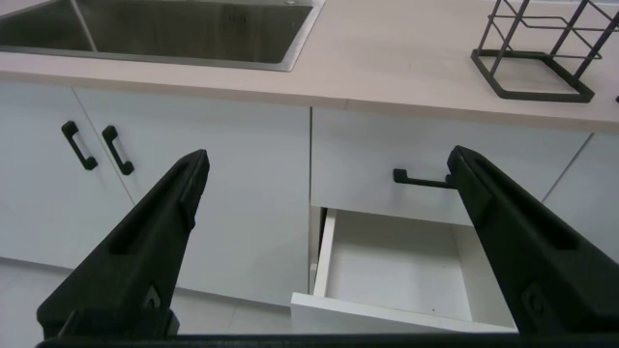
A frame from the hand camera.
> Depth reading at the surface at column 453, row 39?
Somewhere near 60.1 cm.
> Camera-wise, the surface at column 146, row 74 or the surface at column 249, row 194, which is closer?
The surface at column 146, row 74, I think.
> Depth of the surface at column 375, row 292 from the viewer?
64.2 cm, roughly.
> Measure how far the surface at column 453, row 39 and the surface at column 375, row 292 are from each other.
roughly 52.0 cm
